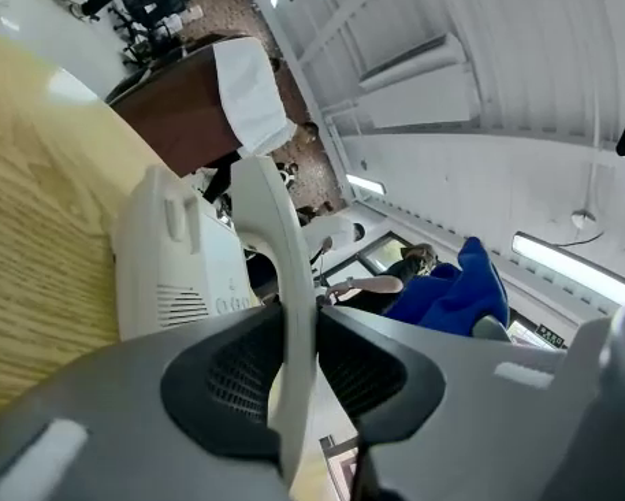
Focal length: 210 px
Need depth of the white handset located at (296, 286) from the camera. [metres] Answer: Roughly 0.10 metres
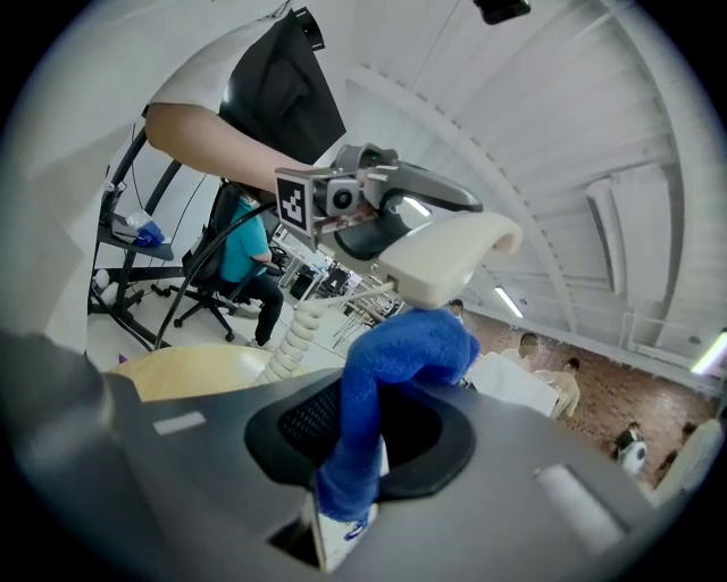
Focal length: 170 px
Need depth of the handset located at (449, 260) from the camera. [metres] Answer: Roughly 0.09 metres
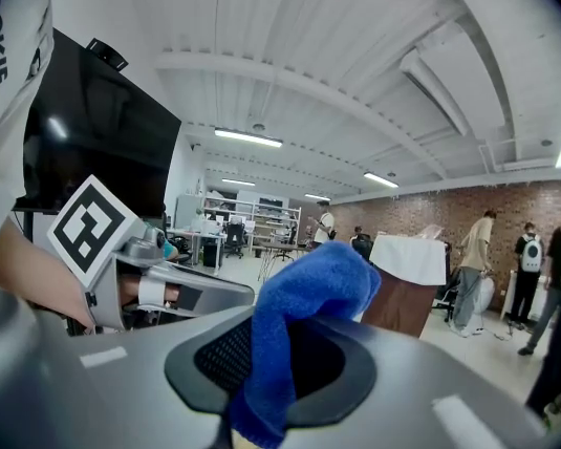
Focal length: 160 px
Need depth of the cloth located at (299, 313) from the camera. [metres] Answer: Roughly 0.08 metres
